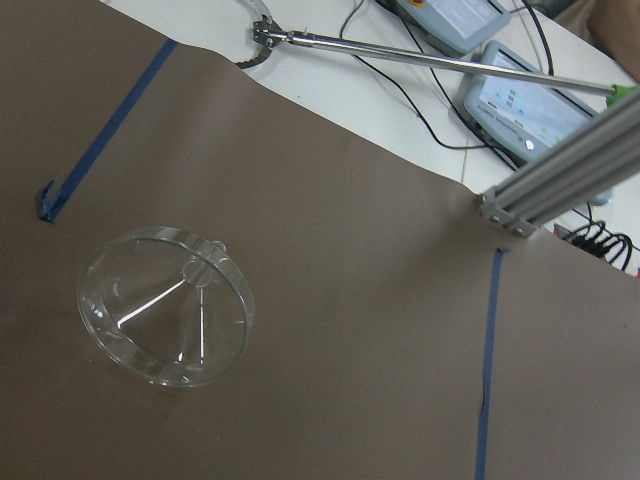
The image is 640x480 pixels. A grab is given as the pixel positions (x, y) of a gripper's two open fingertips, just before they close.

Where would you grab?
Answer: [[177, 265], [194, 221]]

